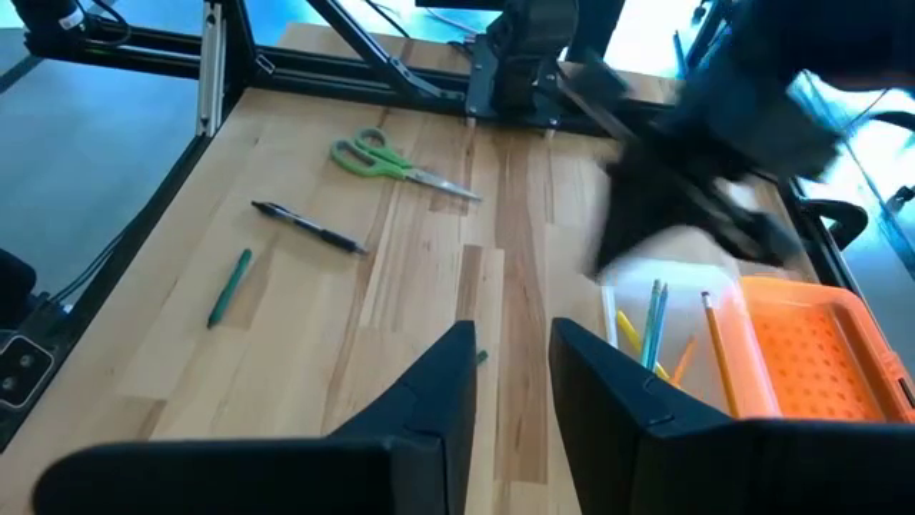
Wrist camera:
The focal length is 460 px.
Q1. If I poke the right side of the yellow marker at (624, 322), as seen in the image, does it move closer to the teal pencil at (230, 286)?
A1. yes

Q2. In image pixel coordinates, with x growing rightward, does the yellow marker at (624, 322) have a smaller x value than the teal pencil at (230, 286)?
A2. no

